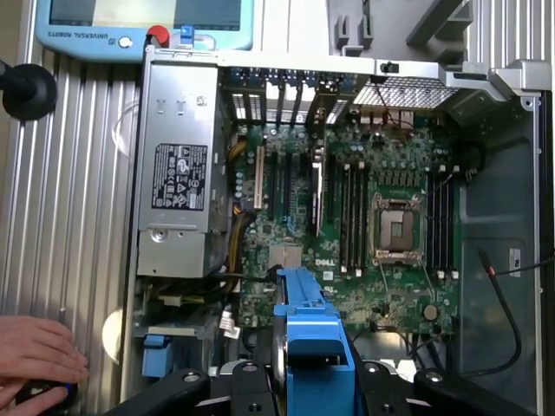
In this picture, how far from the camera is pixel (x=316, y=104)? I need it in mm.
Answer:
About 411mm.
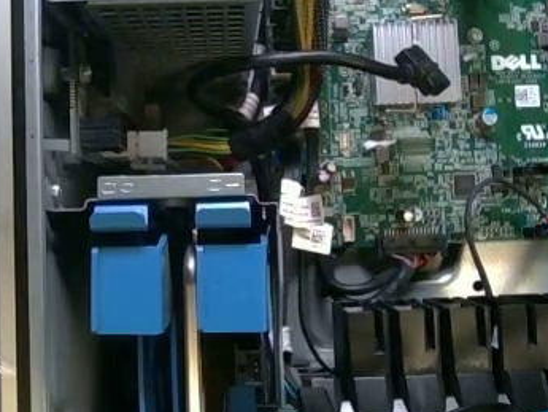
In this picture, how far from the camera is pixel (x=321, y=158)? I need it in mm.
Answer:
About 334mm.
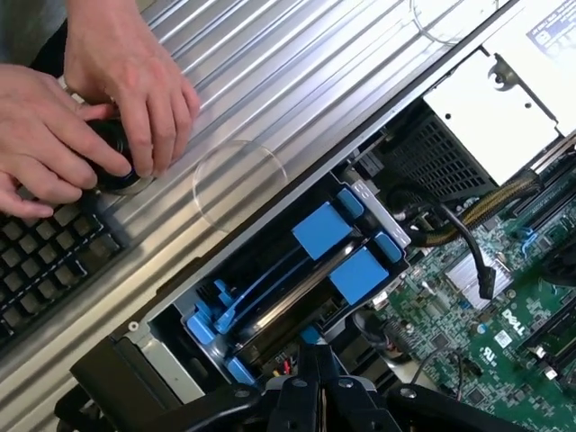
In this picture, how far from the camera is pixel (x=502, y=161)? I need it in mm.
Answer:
About 186mm.
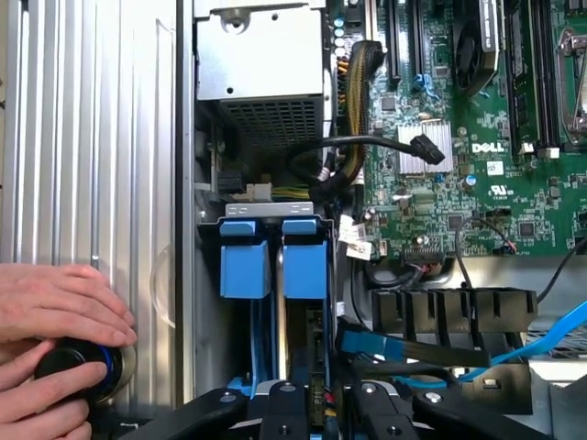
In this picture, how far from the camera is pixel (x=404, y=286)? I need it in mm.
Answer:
About 296mm.
